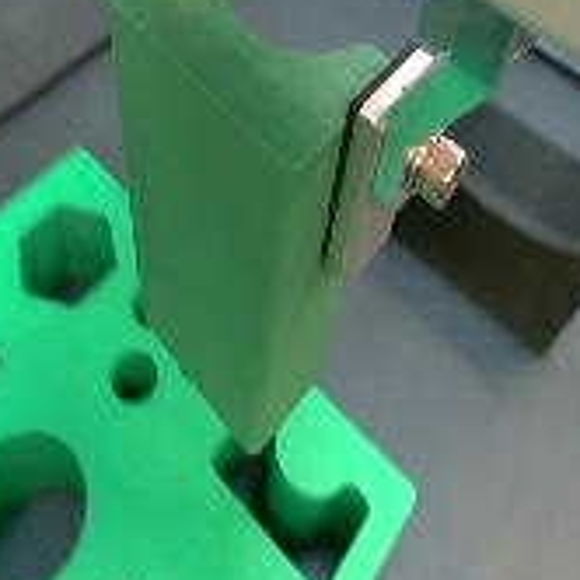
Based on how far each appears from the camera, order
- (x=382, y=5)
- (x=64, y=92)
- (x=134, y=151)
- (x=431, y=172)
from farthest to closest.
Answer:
1. (x=382, y=5)
2. (x=64, y=92)
3. (x=134, y=151)
4. (x=431, y=172)

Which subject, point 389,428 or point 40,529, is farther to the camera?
point 389,428

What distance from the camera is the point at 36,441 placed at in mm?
231

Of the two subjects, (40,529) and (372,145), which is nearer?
(372,145)

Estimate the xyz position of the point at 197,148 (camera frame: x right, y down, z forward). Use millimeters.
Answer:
(-20, -23, 118)

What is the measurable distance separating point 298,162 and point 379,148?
16 millimetres

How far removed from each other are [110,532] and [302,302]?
0.415ft

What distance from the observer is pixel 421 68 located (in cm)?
10.7

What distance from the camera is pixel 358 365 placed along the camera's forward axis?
1.072ft

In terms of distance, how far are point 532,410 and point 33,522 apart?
0.898ft

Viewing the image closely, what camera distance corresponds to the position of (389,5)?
0.51 meters

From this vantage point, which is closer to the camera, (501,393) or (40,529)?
(40,529)

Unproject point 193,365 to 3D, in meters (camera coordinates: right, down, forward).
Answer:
(-0.031, 0.018, 0.172)

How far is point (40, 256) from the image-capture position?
289mm

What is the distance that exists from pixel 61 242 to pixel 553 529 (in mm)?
287

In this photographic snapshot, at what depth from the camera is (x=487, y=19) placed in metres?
0.09

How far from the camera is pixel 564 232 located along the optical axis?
39.4cm

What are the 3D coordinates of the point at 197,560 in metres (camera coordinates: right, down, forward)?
(-0.036, 0.080, 0.214)

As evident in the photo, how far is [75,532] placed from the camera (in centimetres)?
25.2

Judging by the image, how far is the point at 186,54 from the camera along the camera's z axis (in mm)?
112

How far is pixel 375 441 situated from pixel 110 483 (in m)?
0.15

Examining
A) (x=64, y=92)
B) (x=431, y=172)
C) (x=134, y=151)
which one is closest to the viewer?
(x=431, y=172)

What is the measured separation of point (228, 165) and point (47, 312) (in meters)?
0.18
